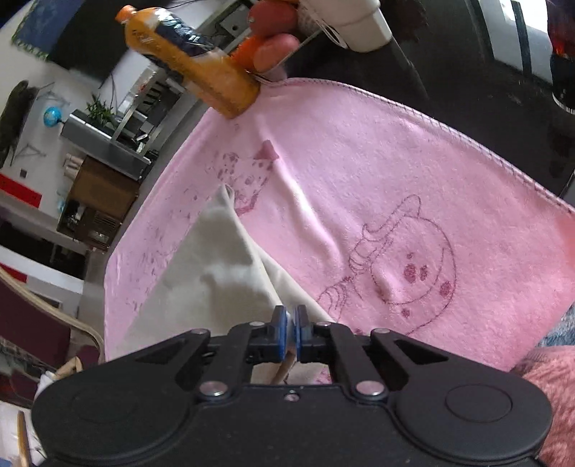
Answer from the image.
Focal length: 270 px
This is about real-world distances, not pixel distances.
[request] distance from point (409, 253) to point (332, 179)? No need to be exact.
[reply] 0.10 meters
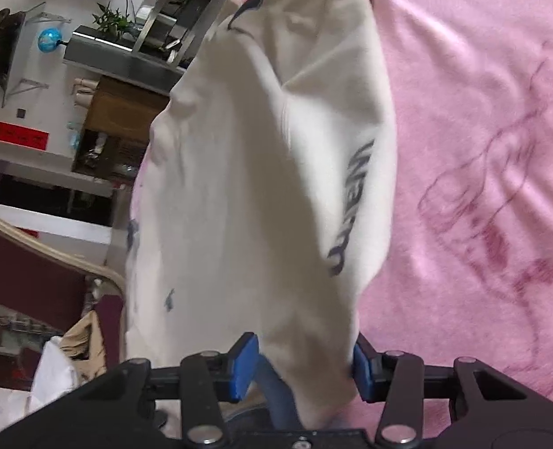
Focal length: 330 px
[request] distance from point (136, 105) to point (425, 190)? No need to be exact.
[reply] 2.32 meters
